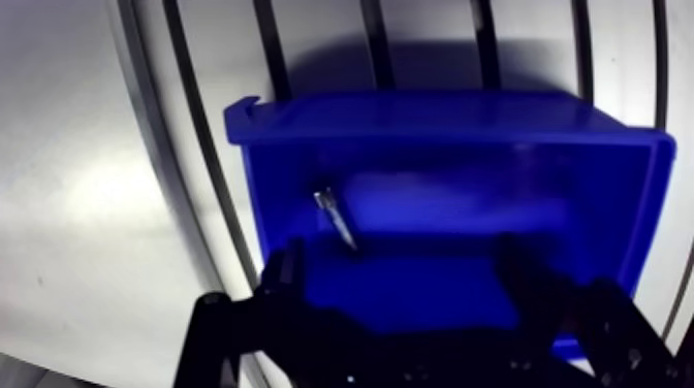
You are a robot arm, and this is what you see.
> Is it the slim silvery metal bolt at (336, 219) or the point at (231, 297) that's farther from the camera?
the point at (231, 297)
> does the point at (125, 205) sit closer to the lens than the point at (290, 212) does
Yes or no?
no
> how far apart the point at (317, 53) and the slim silvery metal bolt at (336, 219)
around 8.3 cm
> Which object has the greater depth, the point at (237, 49) or the point at (369, 108)?
the point at (237, 49)
